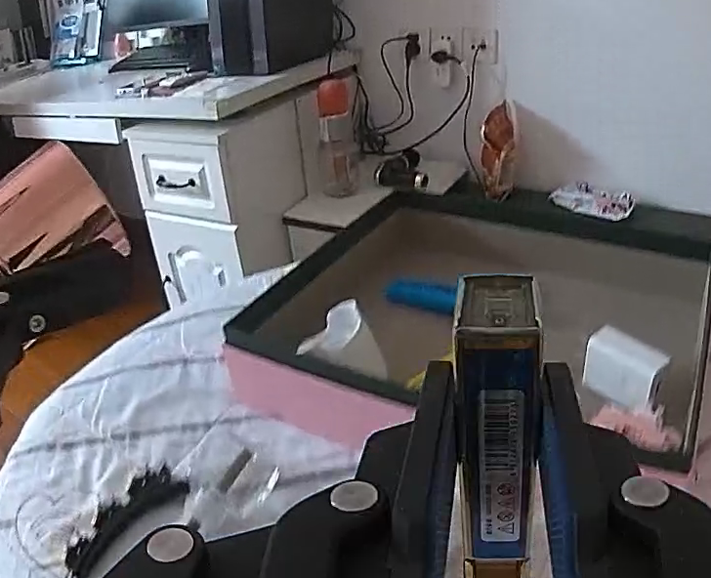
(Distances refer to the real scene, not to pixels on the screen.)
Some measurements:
**Question:** How far is it from the spot at (582, 142) over to the spot at (361, 20)? Tell me briefly.
**Answer:** I get 64 cm.

**Question:** Taking 50 cm as the threshold, is the spot at (209, 205) beyond it from the camera? Answer yes or no.
**Answer:** yes

**Question:** I need to know: is the spot at (268, 350) nearer the camera than the spot at (582, 142) is? Answer yes or no.
**Answer:** yes

**Question:** How far away does the spot at (441, 151) sit from the point where this was shot? Tell me briefly.
**Answer:** It's roughly 148 cm from the lens.

**Question:** Which is closer to where the photo was taken from, the spot at (30, 435) or the spot at (572, 275)? Tell me briefly.
**Answer:** Pretty sure it's the spot at (30, 435).

**Question:** camera to the spot at (361, 20) distance pls
Tell me briefly.
**Answer:** I'd estimate 143 cm.

